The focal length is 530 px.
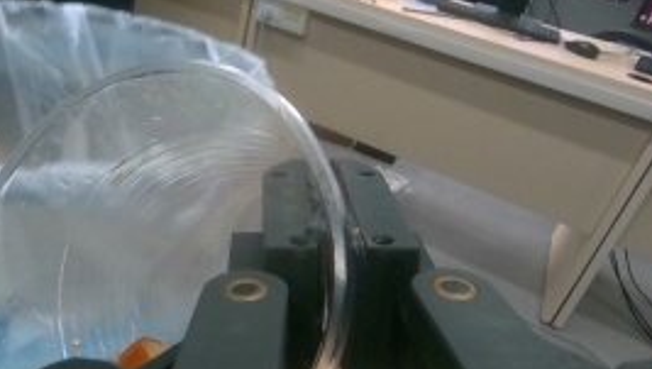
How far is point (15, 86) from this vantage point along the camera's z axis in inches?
13.08

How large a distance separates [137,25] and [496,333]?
347 mm

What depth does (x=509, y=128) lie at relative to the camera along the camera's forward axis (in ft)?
4.800

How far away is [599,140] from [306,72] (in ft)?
2.646

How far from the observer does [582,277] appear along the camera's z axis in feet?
5.118

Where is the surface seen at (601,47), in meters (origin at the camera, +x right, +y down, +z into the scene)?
(0.778, -0.391, 1.586)

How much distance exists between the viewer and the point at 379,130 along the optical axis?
1.617 m

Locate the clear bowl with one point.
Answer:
[140,240]

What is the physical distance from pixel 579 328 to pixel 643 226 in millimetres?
414

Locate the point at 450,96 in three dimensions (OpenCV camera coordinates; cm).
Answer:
(33.4, -24.1, 148.8)

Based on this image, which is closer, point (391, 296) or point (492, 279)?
point (391, 296)

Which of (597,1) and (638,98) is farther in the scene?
(597,1)

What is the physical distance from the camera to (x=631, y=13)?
5.402 ft

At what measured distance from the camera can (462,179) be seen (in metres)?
1.574

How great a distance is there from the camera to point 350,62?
1554 millimetres

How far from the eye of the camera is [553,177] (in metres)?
1.473

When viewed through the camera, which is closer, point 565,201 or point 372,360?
point 372,360

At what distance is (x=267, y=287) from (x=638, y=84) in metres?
1.497
